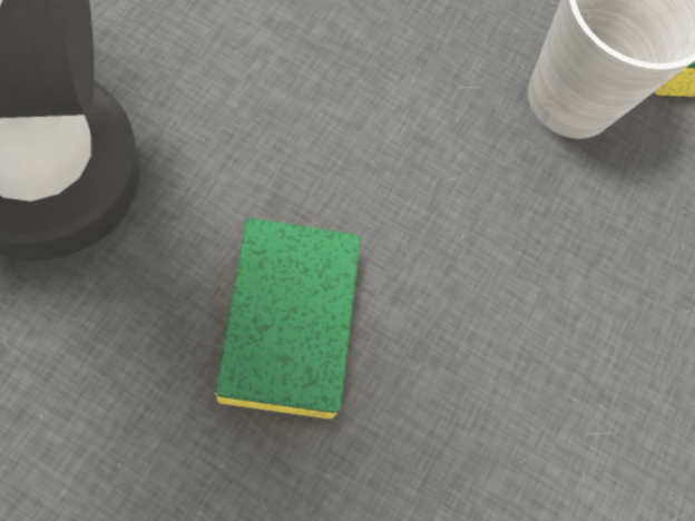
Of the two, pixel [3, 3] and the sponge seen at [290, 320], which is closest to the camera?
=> Pixel [3, 3].
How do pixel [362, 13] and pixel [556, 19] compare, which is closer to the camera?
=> Pixel [556, 19].
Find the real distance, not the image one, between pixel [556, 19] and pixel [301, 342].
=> 23.8cm.
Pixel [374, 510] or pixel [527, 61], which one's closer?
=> Pixel [374, 510].
